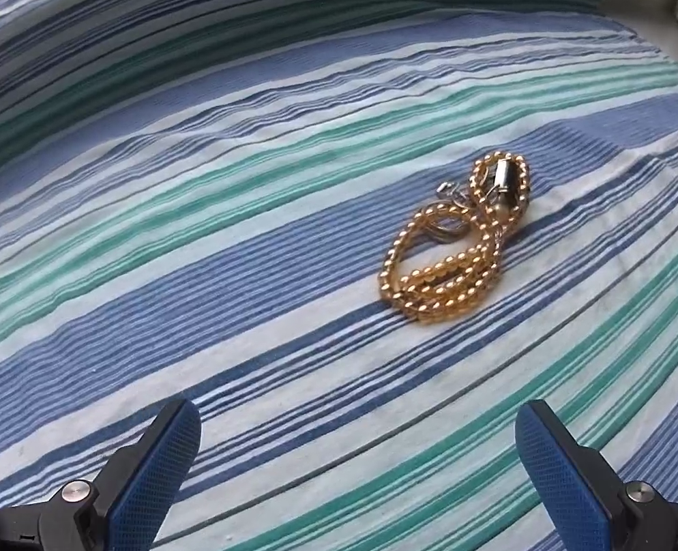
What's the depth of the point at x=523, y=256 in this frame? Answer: 8.6 in
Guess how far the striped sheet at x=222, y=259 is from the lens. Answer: 8.7 in
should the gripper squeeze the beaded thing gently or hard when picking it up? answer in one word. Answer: gently
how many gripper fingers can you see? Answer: two fingers
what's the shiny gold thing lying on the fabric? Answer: it's a looped string of gold beads, like a piece of beaded jewelry.
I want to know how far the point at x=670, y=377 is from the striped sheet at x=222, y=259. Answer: 10.1 in
